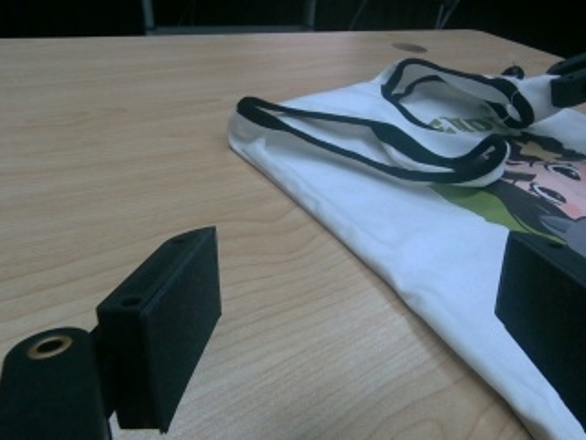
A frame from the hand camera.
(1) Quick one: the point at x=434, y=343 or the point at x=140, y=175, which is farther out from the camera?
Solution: the point at x=140, y=175
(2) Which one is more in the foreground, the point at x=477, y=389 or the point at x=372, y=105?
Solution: the point at x=477, y=389
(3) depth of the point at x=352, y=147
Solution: 260 mm
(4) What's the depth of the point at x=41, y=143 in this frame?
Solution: 248 mm
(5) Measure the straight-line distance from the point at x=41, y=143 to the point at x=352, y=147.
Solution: 191 mm
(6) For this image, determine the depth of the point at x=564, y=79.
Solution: 259 mm
